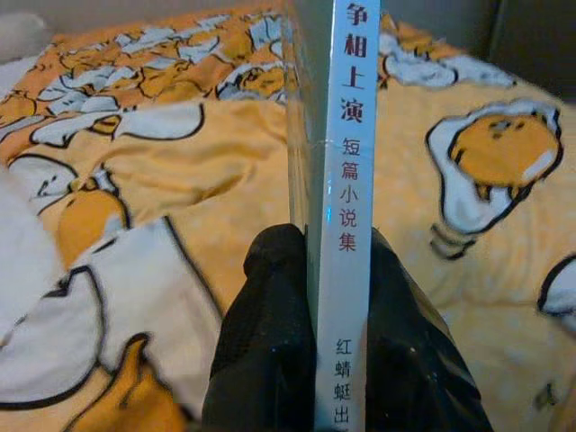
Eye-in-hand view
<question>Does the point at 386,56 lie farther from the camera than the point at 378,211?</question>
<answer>yep</answer>
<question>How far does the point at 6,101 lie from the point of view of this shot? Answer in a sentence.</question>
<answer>In this image, the depth of the point at 6,101 is roughly 29.6 inches.</answer>
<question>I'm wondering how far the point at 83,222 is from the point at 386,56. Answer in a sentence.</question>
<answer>The straight-line distance between the point at 386,56 and the point at 83,222 is 21.8 inches.</answer>
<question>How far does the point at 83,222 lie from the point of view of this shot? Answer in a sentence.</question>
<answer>The depth of the point at 83,222 is 12.9 inches.</answer>
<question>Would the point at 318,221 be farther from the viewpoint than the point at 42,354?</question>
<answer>nope</answer>
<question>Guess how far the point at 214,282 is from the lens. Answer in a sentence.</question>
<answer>From the viewpoint of this photo, the point at 214,282 is 10.7 inches away.</answer>
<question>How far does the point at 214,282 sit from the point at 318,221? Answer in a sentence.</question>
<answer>A string stretched from the point at 318,221 to the point at 214,282 would measure 8.7 inches.</answer>
